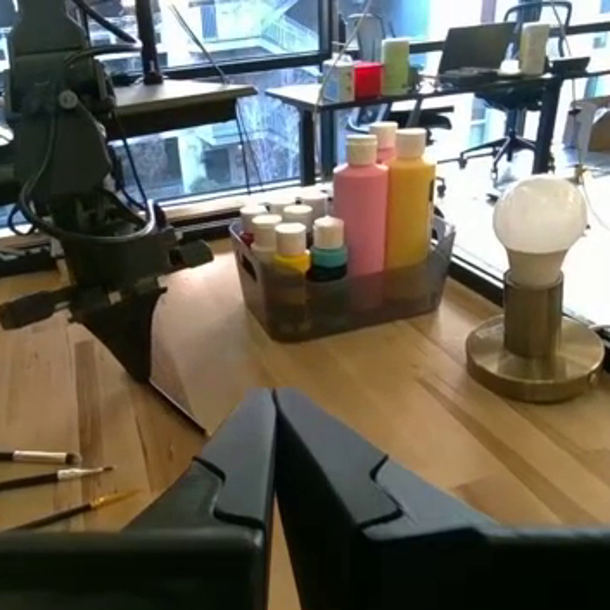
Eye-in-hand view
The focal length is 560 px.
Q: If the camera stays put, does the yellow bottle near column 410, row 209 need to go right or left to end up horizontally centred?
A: Left
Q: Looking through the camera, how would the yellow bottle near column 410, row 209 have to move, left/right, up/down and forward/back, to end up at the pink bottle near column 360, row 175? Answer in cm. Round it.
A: 5 cm to the left, 3 cm up, 2 cm back
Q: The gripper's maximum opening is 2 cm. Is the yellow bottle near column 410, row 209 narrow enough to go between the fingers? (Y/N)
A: N
